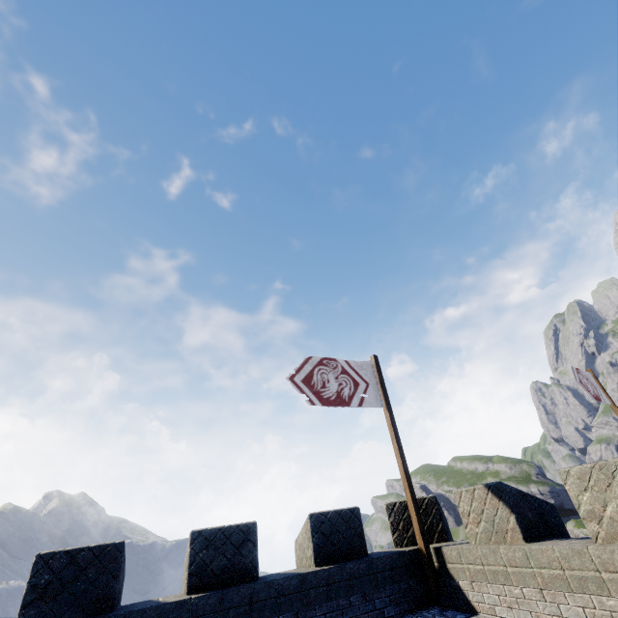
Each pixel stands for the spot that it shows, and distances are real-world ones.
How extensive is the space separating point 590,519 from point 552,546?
74 cm

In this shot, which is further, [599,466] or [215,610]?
[215,610]

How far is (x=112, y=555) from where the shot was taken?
561cm

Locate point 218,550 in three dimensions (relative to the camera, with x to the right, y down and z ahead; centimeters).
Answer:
(-180, 483, 618)

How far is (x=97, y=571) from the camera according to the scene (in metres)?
5.43

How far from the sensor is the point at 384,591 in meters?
6.55

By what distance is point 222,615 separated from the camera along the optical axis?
5473 mm

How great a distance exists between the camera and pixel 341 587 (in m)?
6.32

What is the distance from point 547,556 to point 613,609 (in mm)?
816

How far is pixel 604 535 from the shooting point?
14.7 ft

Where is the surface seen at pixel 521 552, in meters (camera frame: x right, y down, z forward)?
(3.61, 4.13, 5.24)

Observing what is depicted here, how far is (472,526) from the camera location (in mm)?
6426

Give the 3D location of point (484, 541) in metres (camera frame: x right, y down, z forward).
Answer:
(3.50, 4.63, 6.16)

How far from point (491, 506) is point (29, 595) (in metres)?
8.24

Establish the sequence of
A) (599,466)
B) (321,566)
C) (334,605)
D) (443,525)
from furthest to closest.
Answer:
(443,525)
(321,566)
(334,605)
(599,466)

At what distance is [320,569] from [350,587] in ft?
2.37

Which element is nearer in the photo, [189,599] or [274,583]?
[189,599]

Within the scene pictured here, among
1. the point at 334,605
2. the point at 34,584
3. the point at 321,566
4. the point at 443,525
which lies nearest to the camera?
the point at 34,584

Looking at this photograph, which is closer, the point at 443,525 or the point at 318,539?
the point at 318,539

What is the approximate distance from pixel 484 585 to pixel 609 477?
3.21 meters

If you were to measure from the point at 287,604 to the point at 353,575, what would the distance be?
1503mm

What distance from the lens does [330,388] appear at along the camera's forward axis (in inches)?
326

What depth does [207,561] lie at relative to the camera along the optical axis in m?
6.02
